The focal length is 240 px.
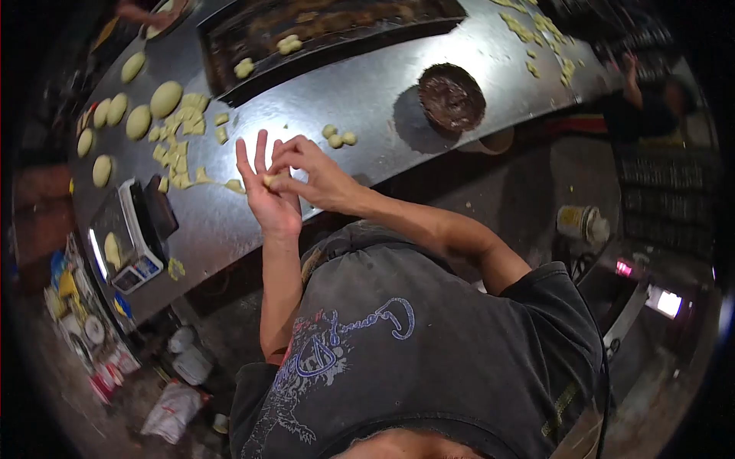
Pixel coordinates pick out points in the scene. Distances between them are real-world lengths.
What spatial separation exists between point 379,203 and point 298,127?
375 millimetres

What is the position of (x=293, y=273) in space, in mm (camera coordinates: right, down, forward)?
(-121, 60, 355)

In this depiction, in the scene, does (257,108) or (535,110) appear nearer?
(257,108)

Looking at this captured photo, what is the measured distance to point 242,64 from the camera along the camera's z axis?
0.456 metres

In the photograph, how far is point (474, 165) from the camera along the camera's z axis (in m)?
1.412

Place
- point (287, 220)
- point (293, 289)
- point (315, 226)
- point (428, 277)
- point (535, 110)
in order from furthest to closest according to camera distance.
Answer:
1. point (315, 226)
2. point (535, 110)
3. point (293, 289)
4. point (287, 220)
5. point (428, 277)

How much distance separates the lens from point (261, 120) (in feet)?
1.742

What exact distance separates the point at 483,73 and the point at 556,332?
2.576 feet

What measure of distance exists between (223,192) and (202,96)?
32.7 centimetres

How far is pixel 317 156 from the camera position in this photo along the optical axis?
1.019ft

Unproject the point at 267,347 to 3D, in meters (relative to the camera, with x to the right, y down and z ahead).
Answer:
(-0.185, 0.202, 0.358)

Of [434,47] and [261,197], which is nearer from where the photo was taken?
[261,197]

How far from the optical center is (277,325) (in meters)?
0.353

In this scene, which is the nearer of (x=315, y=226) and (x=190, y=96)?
(x=190, y=96)

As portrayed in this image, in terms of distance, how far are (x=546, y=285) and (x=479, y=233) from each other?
15.1 cm

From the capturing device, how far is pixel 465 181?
1439 millimetres

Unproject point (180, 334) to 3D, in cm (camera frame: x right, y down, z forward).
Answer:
(-142.6, 74.7, 121.1)

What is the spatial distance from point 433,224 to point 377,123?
36.9 cm

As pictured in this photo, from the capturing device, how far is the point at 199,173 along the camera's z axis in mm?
531

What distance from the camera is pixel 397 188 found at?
4.512 feet

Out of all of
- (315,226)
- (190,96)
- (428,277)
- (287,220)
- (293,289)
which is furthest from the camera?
(315,226)

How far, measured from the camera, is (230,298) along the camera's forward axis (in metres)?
1.301

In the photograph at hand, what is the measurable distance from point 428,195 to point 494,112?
0.847m
